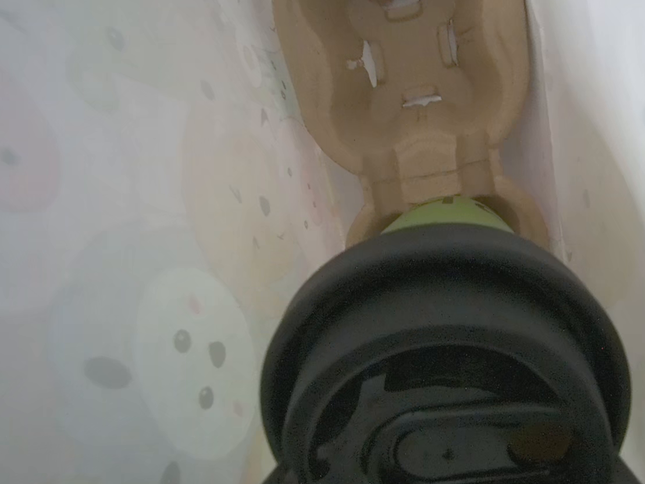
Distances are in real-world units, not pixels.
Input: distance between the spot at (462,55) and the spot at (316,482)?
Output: around 16.1 centimeters
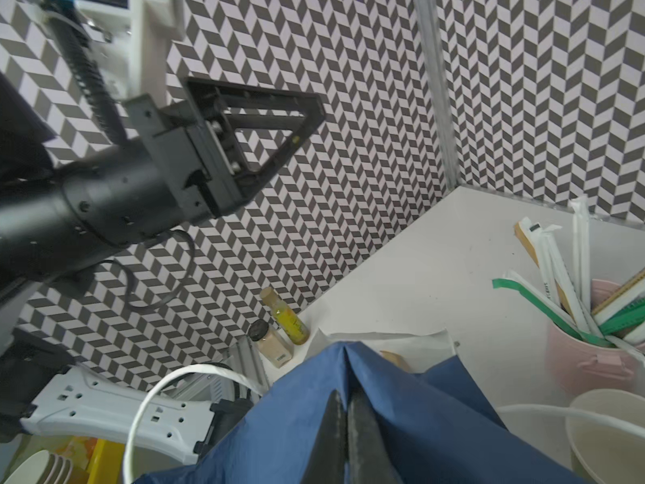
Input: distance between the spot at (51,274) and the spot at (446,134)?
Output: around 79.9 centimeters
